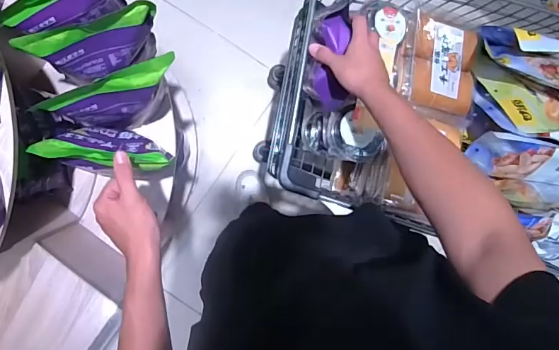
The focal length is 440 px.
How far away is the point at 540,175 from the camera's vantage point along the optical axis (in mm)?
673

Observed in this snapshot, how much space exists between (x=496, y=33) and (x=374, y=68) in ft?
1.065

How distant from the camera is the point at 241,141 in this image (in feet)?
4.431

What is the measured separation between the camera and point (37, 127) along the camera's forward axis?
570 millimetres

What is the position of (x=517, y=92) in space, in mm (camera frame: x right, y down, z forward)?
(416, -136, 660)

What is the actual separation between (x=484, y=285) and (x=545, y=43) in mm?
496

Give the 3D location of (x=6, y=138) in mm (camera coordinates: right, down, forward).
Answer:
(-310, -42, 427)

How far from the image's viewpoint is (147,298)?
43.9cm

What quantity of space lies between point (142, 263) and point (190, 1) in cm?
108.6

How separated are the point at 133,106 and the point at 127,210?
0.659ft

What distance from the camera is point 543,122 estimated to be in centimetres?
61.9

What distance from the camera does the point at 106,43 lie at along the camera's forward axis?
1.819 ft

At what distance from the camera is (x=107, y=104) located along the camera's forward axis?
1.854 ft

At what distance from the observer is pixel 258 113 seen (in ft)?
4.419

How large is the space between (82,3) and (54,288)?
429 millimetres

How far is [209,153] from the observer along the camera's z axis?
4.452ft

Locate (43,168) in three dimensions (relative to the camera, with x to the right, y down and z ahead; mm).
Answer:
(-376, -11, 625)
